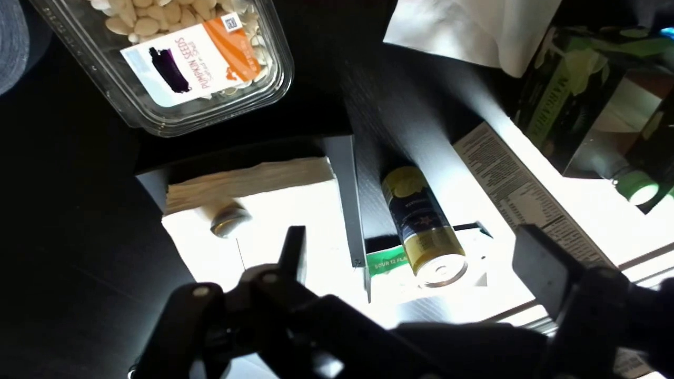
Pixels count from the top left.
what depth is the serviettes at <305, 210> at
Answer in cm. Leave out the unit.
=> 37.1
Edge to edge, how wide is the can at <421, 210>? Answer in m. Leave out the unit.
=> 0.052
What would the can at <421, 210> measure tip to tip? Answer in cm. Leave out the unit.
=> 14.6
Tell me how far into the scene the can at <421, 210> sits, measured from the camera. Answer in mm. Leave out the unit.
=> 411
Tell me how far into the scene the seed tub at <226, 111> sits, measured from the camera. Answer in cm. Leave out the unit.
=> 31.8
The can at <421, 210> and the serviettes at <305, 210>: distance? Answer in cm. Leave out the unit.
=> 12.6
